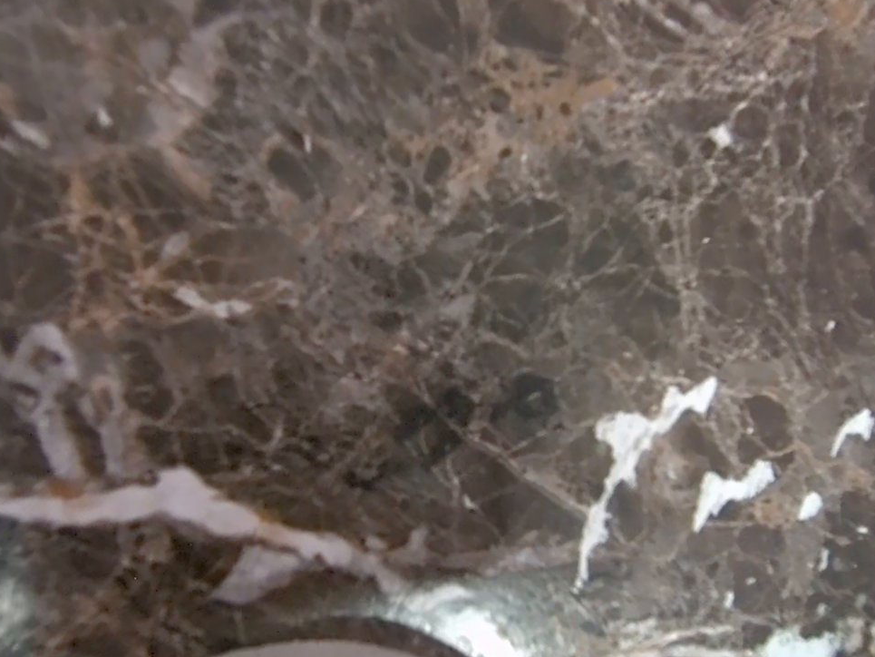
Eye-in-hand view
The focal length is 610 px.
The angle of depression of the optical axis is 69 degrees.
